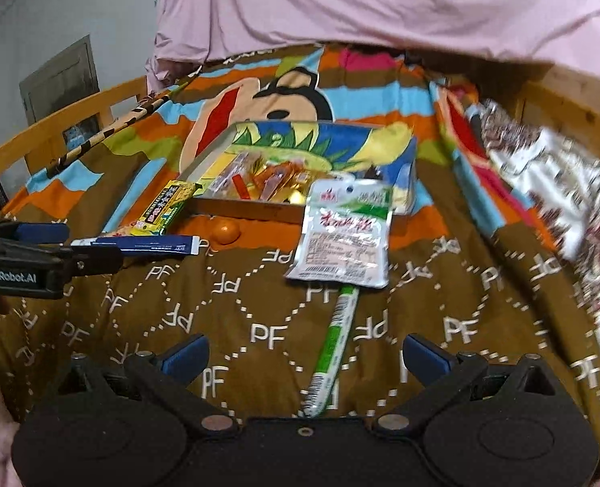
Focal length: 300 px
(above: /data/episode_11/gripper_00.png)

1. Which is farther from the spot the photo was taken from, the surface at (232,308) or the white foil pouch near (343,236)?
The white foil pouch near (343,236)
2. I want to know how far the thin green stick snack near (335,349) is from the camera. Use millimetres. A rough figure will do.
228 mm
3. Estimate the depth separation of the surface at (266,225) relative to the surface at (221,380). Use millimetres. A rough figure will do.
175 mm
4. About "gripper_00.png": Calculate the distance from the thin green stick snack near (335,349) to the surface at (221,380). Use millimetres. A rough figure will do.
96 mm
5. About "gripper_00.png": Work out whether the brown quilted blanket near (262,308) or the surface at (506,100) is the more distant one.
The surface at (506,100)
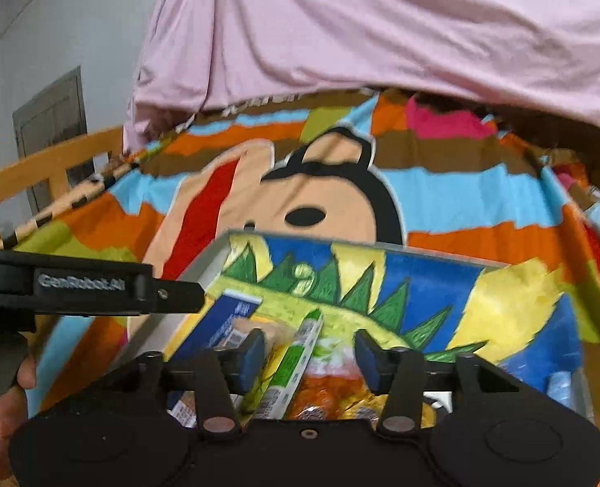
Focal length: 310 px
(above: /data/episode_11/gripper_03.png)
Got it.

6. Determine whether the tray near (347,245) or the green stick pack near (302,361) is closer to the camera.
The green stick pack
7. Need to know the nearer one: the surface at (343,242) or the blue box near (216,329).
The blue box near (216,329)
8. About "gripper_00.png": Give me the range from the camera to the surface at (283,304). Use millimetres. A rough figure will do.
281 mm
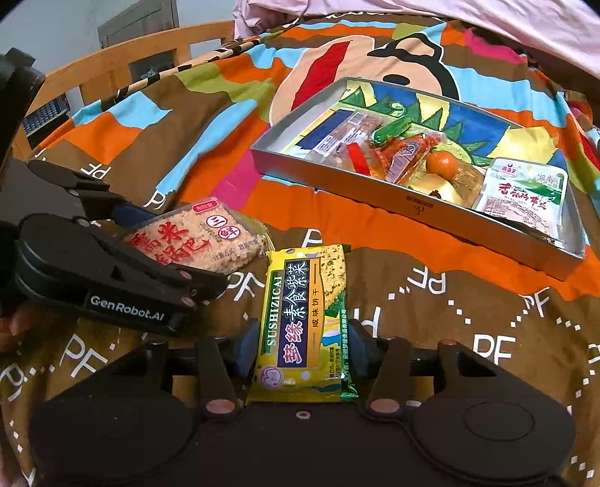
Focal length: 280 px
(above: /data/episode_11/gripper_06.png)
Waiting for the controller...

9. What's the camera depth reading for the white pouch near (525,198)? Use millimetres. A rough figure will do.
223 mm
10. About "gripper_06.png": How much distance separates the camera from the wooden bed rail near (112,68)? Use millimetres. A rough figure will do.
370 mm
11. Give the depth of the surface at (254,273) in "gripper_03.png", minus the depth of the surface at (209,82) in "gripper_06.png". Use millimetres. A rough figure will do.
-64 mm
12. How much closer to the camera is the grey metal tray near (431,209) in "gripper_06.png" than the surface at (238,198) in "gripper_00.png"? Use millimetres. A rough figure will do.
198 mm
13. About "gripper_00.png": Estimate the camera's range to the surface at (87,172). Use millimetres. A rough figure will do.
443 mm
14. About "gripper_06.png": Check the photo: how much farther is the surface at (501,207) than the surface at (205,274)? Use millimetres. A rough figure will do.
65 mm
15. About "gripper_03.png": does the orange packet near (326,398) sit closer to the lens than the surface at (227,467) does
Nope
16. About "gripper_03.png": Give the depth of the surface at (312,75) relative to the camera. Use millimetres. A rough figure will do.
500 mm
